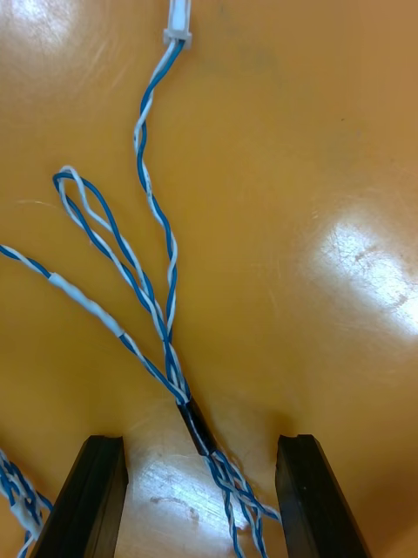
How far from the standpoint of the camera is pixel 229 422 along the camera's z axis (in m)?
0.10

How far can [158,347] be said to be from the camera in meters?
0.09

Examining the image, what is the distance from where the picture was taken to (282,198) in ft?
0.28

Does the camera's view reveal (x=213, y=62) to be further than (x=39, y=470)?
No

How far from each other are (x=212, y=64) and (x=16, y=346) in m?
0.09

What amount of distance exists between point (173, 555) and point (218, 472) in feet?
0.13

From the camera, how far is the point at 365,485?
112 millimetres

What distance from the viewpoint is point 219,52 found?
0.08 metres

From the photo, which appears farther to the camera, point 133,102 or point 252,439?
point 252,439

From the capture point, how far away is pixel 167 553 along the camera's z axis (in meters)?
0.11

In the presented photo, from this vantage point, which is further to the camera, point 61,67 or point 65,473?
point 65,473

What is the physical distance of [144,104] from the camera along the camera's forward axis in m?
0.08

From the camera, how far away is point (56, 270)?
3.40 inches

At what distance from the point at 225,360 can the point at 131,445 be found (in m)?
0.04

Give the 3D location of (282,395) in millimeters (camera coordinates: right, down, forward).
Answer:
(24, 34, 101)

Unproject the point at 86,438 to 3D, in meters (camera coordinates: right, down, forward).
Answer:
(-0.033, 0.046, 0.099)

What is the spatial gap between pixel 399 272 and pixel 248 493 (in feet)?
0.26
